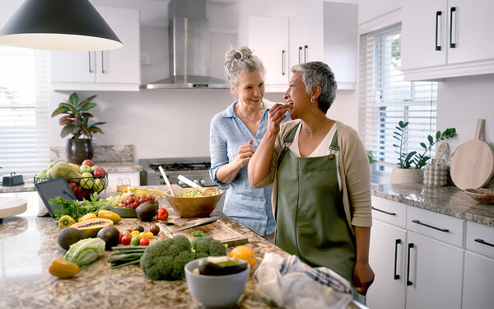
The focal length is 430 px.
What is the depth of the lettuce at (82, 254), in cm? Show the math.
Edges: (66, 260), (103, 239)
Physical size across the view ≈ 13.1 cm
Size in pixels = sqrt((103 - 66)^2 + (260 - 239)^2) = 43 px
Depth = focal length * physical size / size in pixels = 430 * 13.1 / 43 = 131.0 cm
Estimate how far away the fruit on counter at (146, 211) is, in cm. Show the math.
Edges: (135, 210), (156, 210)
Physical size across the view ≈ 9.1 cm
Size in pixels = 156 - 135 = 21 px
Depth = focal length * physical size / size in pixels = 430 * 9.1 / 21 = 186.3 cm
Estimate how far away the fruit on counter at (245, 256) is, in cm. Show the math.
Edges: (231, 250), (255, 263)
Physical size across the view ≈ 8.2 cm
Size in pixels = sqrt((255 - 231)^2 + (263 - 250)^2) = 27 px
Depth = focal length * physical size / size in pixels = 430 * 8.2 / 27 = 130.6 cm
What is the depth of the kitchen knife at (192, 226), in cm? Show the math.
Edges: (167, 232), (217, 218)
Physical size across the view ≈ 21.2 cm
Size in pixels = sqrt((217 - 167)^2 + (232 - 218)^2) = 52 px
Depth = focal length * physical size / size in pixels = 430 * 21.2 / 52 = 175.3 cm
